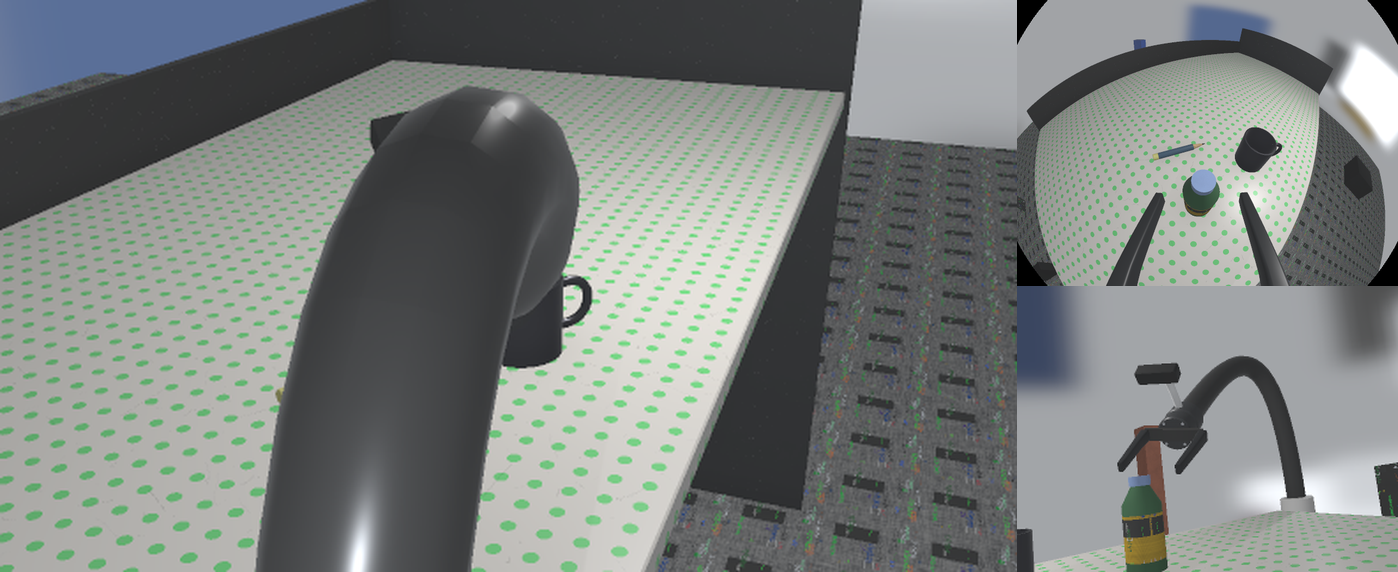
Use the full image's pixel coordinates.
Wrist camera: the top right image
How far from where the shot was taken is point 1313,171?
4.846ft

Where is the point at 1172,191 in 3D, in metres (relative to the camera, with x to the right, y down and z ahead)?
(-0.073, 0.100, 0.261)

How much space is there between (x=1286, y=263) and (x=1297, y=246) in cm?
22.3

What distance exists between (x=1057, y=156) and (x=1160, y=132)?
0.40m

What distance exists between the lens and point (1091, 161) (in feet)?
0.87

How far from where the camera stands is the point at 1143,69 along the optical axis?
0.65 m

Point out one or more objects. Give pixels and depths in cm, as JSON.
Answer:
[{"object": "bottle", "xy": [1202, 188], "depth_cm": 14.8}, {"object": "marker", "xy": [1176, 151], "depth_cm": 30.8}, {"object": "mug", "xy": [1260, 145], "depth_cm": 33.2}]

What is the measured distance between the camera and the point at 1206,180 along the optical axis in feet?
0.51

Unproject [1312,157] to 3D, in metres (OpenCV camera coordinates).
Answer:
(0.369, 0.049, 0.369)

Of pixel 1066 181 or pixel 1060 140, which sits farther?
pixel 1060 140

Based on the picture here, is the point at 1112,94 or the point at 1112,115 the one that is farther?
the point at 1112,94

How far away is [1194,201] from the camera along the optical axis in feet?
0.54

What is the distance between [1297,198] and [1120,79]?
35.62 inches

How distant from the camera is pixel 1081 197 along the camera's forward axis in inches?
7.93

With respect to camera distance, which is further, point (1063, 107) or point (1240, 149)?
point (1063, 107)

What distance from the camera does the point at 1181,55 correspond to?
0.79 meters

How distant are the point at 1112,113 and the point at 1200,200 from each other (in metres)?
0.44

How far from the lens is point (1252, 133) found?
1.035 ft
